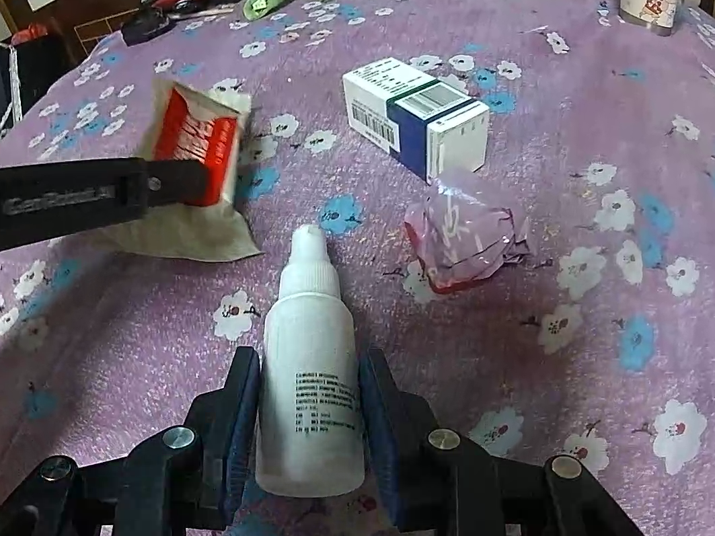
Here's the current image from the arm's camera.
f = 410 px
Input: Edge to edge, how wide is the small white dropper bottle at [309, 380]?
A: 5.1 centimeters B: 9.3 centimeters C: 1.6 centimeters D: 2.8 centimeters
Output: D
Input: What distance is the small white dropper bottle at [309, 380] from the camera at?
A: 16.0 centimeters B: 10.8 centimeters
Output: B
